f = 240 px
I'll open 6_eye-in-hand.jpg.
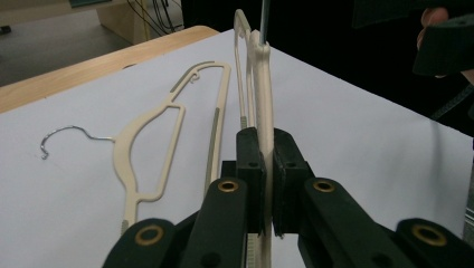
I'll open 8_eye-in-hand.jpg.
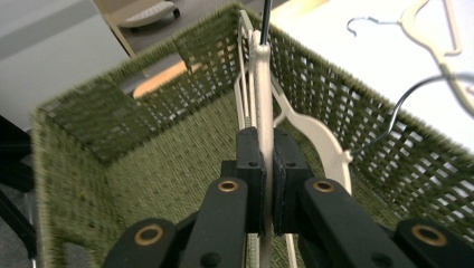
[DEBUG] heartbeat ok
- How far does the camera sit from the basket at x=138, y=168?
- I'd estimate 0.326 meters.
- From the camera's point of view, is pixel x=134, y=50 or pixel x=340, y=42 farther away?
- It would be pixel x=134, y=50.
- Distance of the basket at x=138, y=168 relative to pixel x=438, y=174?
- They're about 0.316 meters apart.
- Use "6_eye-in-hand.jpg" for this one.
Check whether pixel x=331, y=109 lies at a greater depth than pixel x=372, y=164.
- Yes.
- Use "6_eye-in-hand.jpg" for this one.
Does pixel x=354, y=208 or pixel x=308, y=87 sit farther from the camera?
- Pixel x=308, y=87, by depth.
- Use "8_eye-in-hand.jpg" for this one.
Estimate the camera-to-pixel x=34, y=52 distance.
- It's roughly 1.075 meters from the lens.
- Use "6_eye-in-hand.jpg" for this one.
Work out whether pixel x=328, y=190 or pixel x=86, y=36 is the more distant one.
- That would be pixel x=86, y=36.
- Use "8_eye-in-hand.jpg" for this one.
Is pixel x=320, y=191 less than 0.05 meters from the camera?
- No.
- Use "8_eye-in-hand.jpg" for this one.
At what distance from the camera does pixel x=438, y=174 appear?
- About 0.170 meters from the camera.
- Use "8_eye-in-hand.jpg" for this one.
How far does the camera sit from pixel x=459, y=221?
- The depth is 0.178 meters.
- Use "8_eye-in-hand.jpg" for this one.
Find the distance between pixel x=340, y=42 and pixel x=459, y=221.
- Around 0.308 meters, point to point.
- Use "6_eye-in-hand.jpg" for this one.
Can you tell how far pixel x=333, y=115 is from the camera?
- Roughly 0.374 meters.
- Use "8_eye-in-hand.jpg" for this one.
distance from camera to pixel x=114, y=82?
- Close to 0.278 meters.
